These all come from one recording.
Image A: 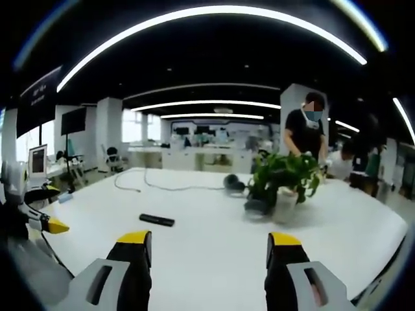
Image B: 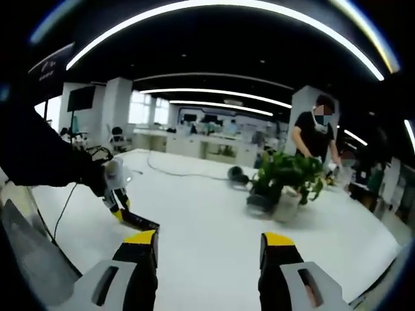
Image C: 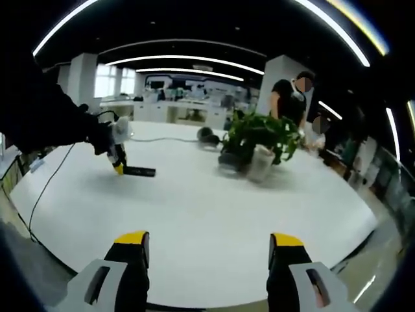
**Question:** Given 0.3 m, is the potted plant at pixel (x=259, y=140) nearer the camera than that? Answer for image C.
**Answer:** no

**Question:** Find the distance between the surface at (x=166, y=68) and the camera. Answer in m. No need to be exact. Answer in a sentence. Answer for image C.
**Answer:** The camera is separated from the surface at (x=166, y=68) by 3.5 m.

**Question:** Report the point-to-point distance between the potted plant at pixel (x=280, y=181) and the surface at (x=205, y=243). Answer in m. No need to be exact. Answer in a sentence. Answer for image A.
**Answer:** The straight-line distance between the potted plant at pixel (x=280, y=181) and the surface at (x=205, y=243) is 0.4 m.

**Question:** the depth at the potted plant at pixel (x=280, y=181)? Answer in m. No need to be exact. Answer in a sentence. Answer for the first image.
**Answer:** The potted plant at pixel (x=280, y=181) sits 0.5 m from the camera.

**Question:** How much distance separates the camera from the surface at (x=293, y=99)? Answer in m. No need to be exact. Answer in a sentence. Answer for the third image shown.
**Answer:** The surface at (x=293, y=99) has a depth from the camera of 1.1 m.

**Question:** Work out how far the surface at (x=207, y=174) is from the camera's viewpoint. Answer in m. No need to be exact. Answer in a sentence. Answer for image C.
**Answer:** The distance between the lens and the surface at (x=207, y=174) is 0.5 m.

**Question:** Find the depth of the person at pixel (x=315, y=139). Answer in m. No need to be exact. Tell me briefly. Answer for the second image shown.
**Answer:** The person at pixel (x=315, y=139) sits 1.0 m from the camera.

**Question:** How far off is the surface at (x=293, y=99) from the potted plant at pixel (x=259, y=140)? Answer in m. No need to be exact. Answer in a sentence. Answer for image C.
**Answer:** Between the potted plant at pixel (x=259, y=140) and the surface at (x=293, y=99), the distance is 1.0 m.

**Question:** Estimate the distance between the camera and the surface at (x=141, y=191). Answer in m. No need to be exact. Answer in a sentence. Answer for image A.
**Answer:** The estimated depth of the surface at (x=141, y=191) from the camera is 0.7 m.

